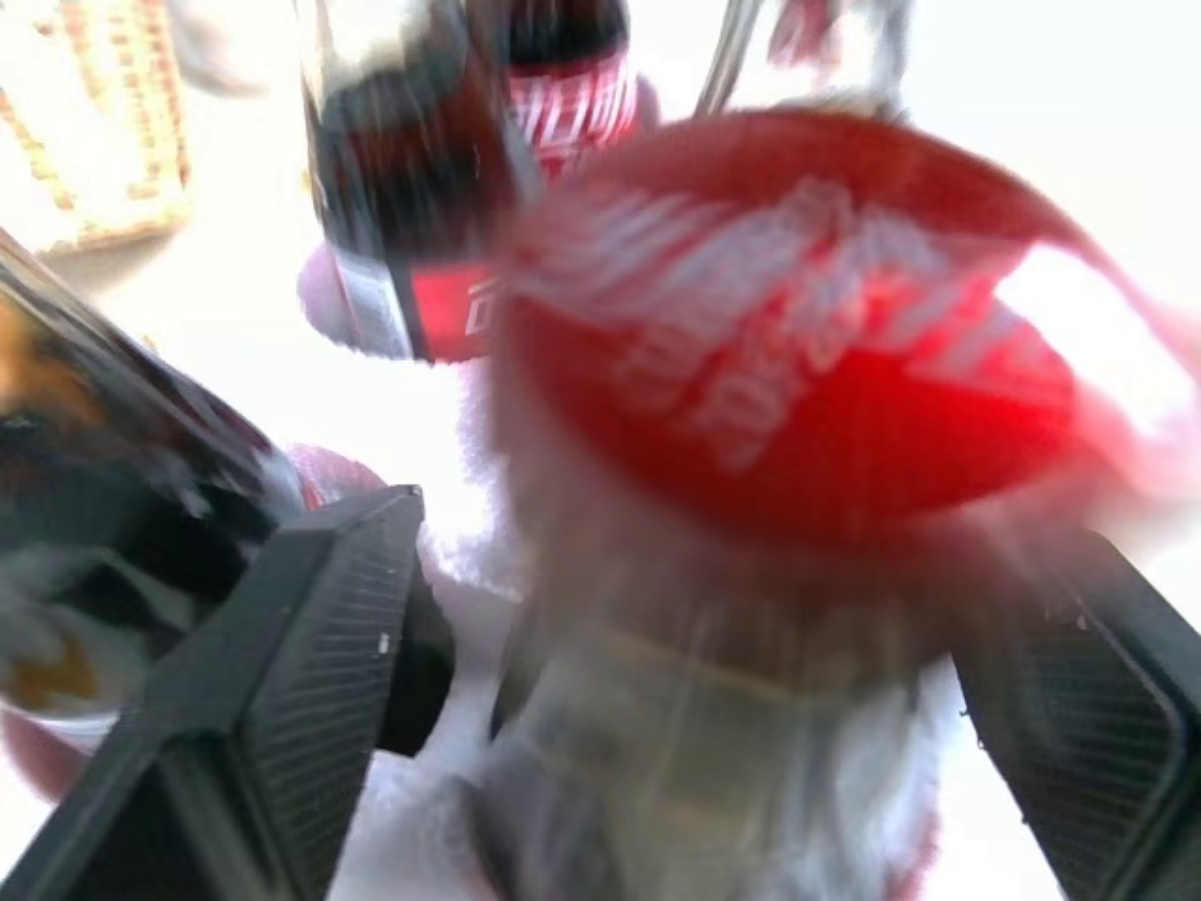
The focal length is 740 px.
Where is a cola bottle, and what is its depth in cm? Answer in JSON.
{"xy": [419, 154], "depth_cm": 14.6}
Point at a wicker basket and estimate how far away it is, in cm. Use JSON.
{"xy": [115, 38], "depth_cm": 28.7}
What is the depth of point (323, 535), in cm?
7.5
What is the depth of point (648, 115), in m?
0.23
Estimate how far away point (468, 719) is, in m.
0.12
